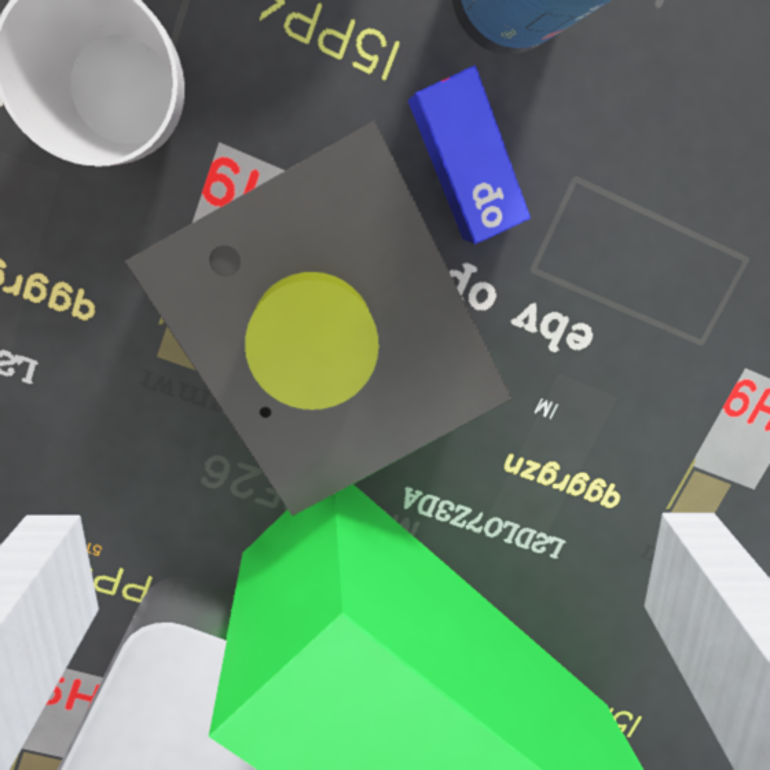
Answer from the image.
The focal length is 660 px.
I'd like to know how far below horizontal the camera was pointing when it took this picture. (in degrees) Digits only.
72
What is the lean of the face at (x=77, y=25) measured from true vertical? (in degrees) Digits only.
15
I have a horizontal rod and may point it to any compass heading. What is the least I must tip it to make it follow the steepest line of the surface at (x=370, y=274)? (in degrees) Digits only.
0
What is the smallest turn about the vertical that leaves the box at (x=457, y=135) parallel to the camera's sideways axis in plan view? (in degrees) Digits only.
66
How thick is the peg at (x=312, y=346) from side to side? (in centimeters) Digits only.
5
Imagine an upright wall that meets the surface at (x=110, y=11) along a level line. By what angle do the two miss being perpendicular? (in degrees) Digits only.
77
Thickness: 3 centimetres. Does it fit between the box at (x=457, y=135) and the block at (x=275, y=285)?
No
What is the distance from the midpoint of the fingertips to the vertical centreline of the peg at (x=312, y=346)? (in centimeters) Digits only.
2
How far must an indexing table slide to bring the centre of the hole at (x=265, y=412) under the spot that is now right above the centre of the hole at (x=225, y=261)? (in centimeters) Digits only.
6
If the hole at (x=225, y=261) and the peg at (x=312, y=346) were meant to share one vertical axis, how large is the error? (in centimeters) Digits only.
4
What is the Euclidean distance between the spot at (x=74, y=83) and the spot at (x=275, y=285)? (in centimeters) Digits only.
13
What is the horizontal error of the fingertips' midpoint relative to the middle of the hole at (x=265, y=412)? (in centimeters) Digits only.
4
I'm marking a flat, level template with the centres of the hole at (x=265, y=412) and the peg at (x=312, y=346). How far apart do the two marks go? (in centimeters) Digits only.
4
